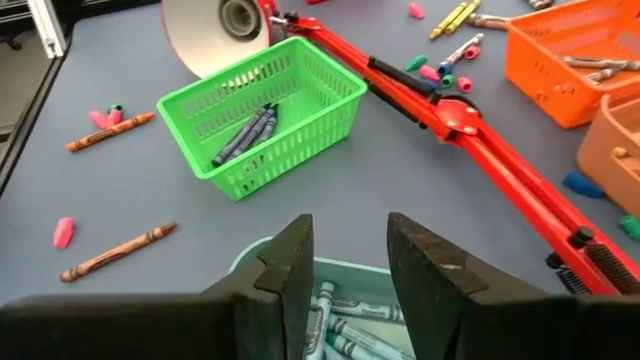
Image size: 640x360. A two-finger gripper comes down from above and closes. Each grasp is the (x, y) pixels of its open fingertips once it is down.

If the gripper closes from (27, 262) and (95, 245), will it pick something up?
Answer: No

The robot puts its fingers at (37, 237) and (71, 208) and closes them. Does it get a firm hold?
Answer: No

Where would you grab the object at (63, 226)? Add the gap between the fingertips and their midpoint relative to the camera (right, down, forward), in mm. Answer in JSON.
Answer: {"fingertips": [[49, 237], [84, 233]], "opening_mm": 31, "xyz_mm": [-216, 46, 276]}

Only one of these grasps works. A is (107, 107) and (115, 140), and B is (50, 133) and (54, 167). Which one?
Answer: A

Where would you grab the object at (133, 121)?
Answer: [[101, 105], [116, 147]]

